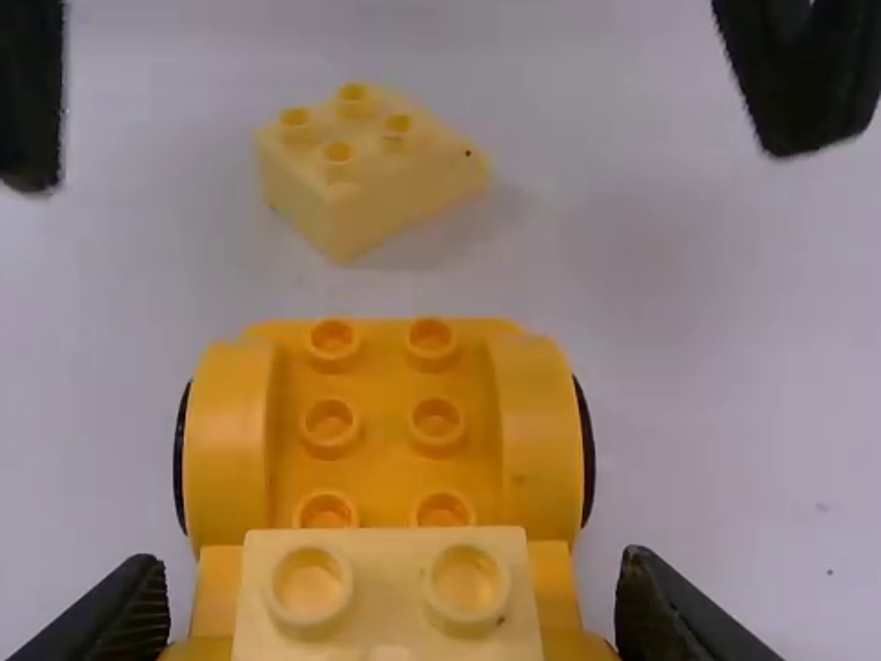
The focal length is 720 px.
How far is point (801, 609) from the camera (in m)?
0.112
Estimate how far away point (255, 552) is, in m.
0.076
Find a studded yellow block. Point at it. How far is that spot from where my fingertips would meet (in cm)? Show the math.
Where the fingertips would meet: at (389, 594), depth ≈ 9.5 cm
Studded yellow block: at (359, 164), depth ≈ 15.5 cm
Ahead = object depth - fingertip depth = 15.5 - 9.5 = 6.0 cm
Right of the fingertips ≈ -0.6 cm
Down from the fingertips ≈ -7.1 cm
Distance = √(ahead² + right² + down²) = √(6.0² + (-0.6)² + (-7.1)²) = 9.3 cm
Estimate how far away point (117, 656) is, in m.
0.076
